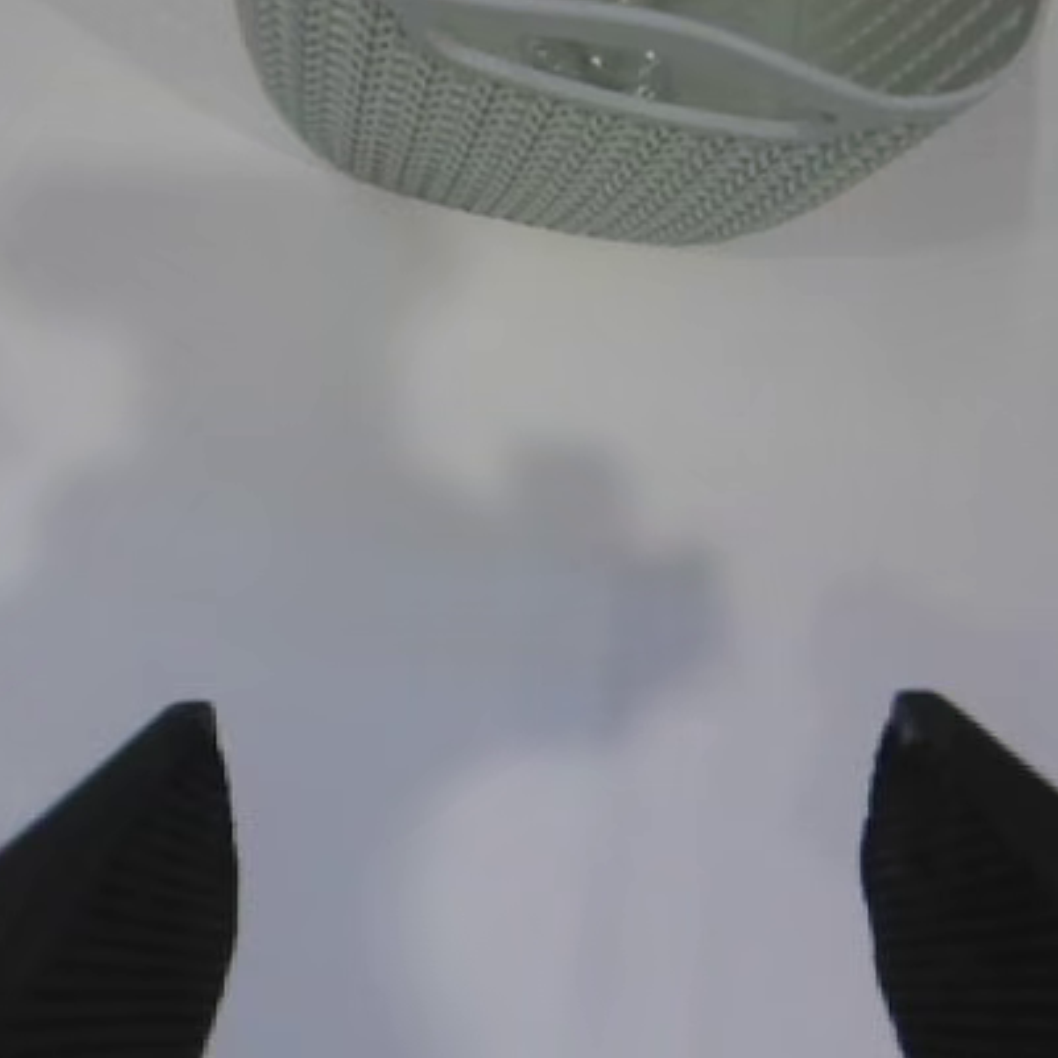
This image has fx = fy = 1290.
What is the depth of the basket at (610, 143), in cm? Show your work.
Actual size ≈ 14.0 cm
Edge pixels: (254, 62), (1009, 62)
Size in the image = 1009 - 254 = 755 px
Distance = focal length · actual size / size in the image = 1290 · 14.0 / 755 = 23.9 cm
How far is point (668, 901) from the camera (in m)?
0.261
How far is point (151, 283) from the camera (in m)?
0.268
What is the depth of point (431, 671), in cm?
26.1
